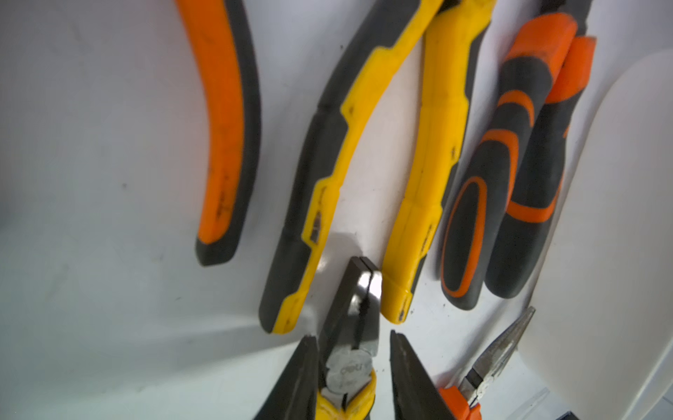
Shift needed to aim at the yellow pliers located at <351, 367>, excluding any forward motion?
Right: 0.1 centimetres, then down: 0.5 centimetres

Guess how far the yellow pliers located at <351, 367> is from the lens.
9.2 centimetres

